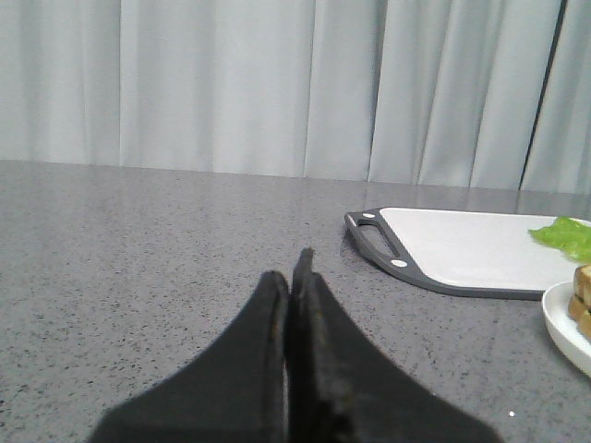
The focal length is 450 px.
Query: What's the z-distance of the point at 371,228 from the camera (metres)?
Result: About 0.555 m.
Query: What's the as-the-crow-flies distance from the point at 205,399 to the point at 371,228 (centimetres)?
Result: About 50.3 cm.
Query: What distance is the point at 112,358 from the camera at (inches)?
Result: About 11.0 in.
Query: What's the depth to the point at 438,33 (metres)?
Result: About 0.741 m.
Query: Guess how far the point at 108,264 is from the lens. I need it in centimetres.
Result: About 40.7 cm.
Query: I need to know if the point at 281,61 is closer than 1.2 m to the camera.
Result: Yes.
